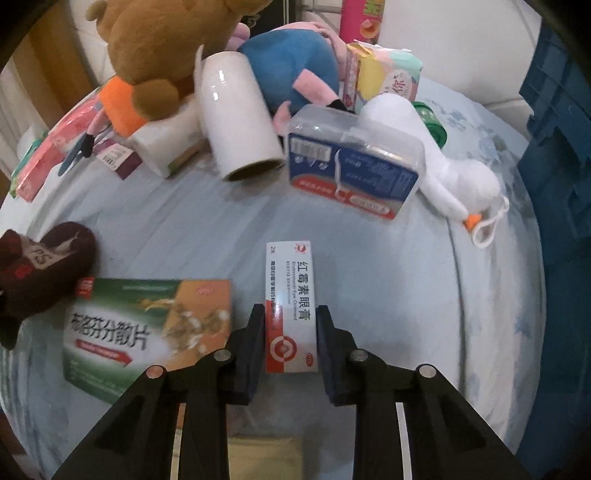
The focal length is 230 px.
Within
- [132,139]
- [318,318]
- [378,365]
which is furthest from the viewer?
[132,139]

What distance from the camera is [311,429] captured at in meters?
0.10

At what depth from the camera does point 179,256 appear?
14.2 cm

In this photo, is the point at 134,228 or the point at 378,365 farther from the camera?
the point at 134,228

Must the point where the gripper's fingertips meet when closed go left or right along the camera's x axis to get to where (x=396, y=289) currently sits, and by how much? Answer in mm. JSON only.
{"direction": "right", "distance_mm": 65}

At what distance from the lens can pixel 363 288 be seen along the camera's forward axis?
131 mm

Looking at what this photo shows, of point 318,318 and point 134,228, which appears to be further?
point 134,228

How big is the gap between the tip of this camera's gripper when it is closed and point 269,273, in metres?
0.03

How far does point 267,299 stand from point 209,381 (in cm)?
5.5

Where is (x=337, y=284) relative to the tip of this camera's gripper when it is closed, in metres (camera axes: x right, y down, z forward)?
(0.027, -0.017, 0.003)

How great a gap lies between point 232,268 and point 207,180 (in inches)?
3.12

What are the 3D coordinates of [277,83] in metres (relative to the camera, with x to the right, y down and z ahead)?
(-0.011, -0.137, 0.149)

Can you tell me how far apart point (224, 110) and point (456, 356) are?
0.730 feet

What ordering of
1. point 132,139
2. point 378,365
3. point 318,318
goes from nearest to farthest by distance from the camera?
point 378,365
point 318,318
point 132,139

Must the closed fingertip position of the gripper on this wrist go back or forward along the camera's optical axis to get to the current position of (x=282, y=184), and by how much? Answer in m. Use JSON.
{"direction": "forward", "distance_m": 0.033}

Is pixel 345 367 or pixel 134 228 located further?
pixel 134 228

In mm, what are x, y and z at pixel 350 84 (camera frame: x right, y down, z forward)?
(55, -153, 162)

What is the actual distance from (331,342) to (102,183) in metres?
0.26

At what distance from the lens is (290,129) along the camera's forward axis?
116 mm

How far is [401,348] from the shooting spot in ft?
0.38

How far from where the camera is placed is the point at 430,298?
12.6 cm

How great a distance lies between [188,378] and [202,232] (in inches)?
4.12

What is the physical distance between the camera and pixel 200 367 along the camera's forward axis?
0.219 feet

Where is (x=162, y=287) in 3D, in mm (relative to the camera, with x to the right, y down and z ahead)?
(-73, 20, 114)

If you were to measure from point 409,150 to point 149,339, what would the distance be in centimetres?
18.0

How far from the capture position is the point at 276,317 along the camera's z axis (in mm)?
107

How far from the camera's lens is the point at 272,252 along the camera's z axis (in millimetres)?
123
